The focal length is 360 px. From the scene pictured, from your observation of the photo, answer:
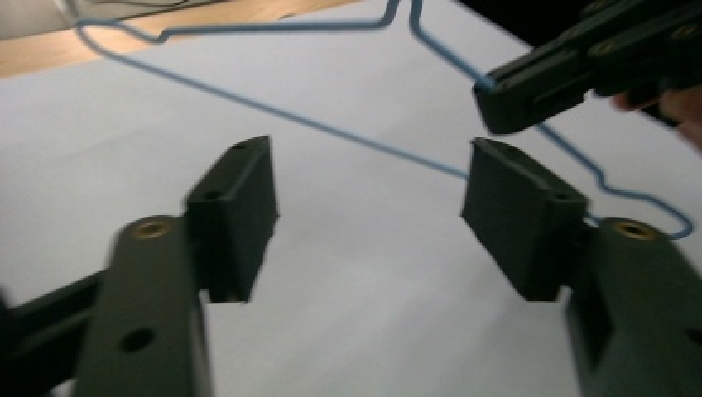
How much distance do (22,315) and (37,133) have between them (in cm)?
28.7

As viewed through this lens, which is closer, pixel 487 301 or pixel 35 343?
pixel 35 343

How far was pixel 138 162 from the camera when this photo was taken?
27.2 centimetres

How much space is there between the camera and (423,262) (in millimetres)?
260

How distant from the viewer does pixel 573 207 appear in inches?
3.01

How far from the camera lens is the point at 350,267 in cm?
24.8

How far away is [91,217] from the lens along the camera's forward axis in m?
0.24

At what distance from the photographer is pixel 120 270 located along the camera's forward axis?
65 mm

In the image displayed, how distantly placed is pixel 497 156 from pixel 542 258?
29mm

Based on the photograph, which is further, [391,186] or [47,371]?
[391,186]

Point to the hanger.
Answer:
(331, 128)

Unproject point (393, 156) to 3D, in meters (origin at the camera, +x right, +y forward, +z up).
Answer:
(0.037, 0.322, 0.038)

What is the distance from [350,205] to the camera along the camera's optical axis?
28.1 centimetres

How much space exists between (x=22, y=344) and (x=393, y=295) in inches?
7.98

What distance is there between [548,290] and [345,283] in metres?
0.17

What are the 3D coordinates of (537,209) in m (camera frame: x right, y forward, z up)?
(0.041, 0.079, -0.002)

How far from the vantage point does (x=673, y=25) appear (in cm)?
12.4

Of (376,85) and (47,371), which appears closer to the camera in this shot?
(47,371)
